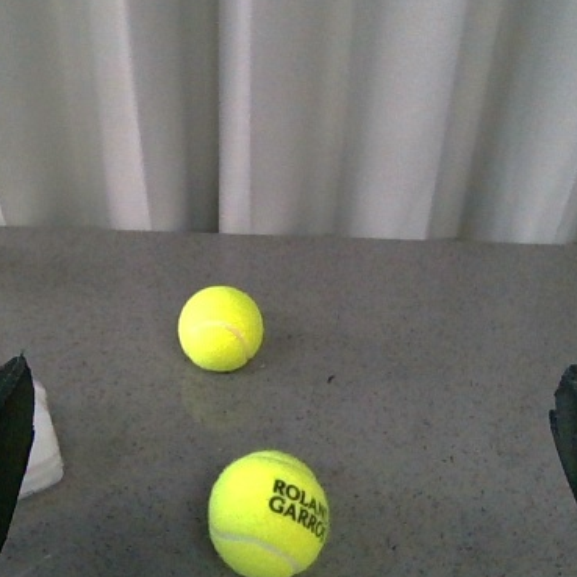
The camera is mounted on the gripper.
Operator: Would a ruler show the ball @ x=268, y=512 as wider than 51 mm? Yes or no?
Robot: yes
